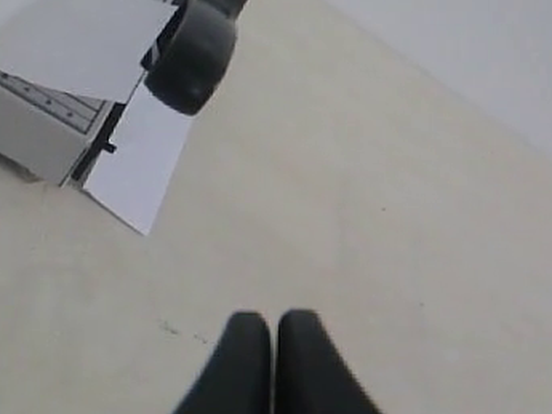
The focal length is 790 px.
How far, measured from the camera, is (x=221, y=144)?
447 millimetres

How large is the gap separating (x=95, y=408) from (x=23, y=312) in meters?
0.046

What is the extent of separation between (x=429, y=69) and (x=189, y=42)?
491mm

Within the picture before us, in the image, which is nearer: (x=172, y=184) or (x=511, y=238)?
(x=172, y=184)

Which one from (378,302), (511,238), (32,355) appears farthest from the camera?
(511,238)

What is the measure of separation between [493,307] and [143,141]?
0.246m

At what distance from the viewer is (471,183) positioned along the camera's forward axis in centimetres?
59.5

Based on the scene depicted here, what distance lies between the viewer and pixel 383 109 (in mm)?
592

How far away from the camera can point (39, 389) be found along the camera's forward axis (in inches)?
11.56

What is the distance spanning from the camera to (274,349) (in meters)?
0.109

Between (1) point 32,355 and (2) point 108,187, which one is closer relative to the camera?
(1) point 32,355

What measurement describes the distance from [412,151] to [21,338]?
1.139ft

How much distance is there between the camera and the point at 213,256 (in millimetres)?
387

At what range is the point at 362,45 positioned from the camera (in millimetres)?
640

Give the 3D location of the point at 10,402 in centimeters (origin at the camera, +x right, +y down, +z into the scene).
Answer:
(-9.3, 6.8, 28.4)

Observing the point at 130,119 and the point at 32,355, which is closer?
the point at 32,355

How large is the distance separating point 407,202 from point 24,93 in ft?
0.918

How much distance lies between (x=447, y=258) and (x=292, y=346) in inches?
16.47

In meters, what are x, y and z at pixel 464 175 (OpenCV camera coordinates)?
(0.143, -0.024, 0.600)

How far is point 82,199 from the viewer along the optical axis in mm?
362

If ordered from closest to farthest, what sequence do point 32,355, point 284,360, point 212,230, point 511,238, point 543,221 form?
point 284,360, point 32,355, point 212,230, point 511,238, point 543,221

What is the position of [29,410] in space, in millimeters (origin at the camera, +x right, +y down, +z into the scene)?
(-87, 71, 287)

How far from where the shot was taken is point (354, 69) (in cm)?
60.5
